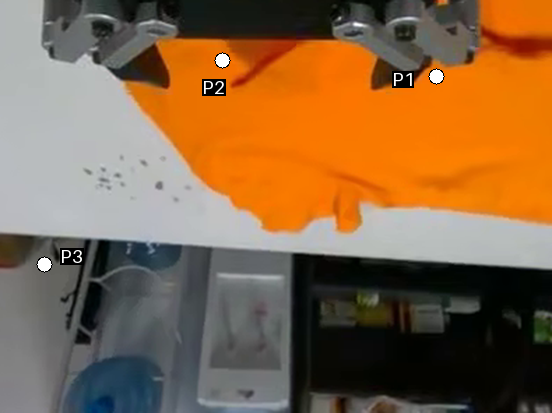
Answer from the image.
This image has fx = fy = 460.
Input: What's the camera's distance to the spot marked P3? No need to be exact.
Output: 2027 millimetres.
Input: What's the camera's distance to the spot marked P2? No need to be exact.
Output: Somewhere near 318 millimetres.
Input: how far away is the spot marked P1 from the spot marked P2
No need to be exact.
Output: About 153 millimetres apart.
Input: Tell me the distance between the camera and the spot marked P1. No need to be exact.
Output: I'd say 321 millimetres.
